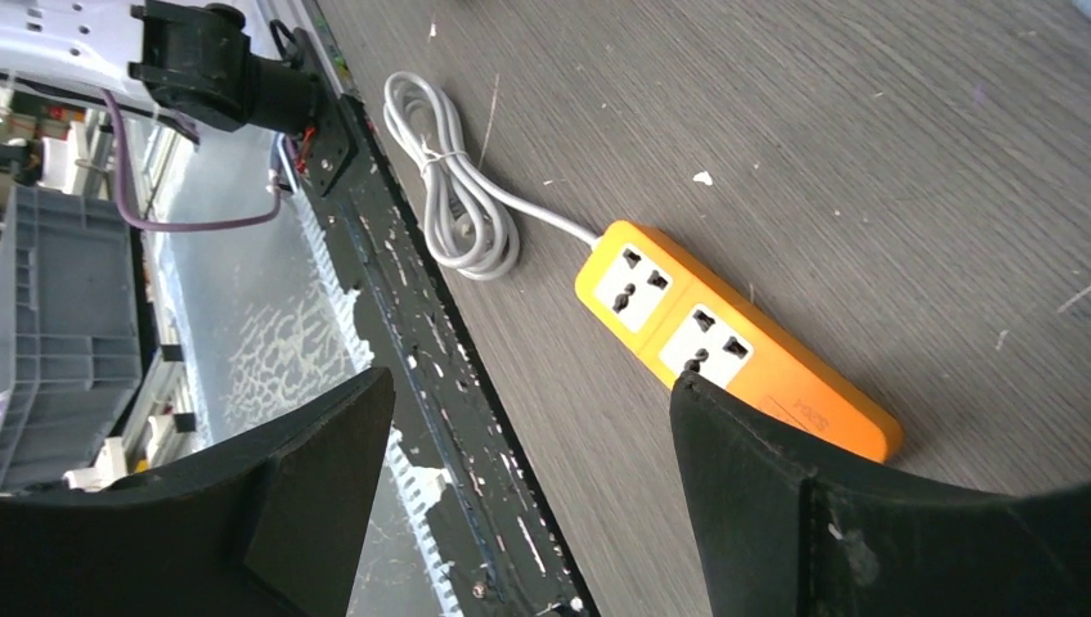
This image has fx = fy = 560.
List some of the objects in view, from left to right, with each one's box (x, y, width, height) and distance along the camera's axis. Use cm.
1. gray plastic crate: [0, 186, 143, 304]; 89.6 cm
2. orange power strip: [575, 221, 328, 240]; 26.5 cm

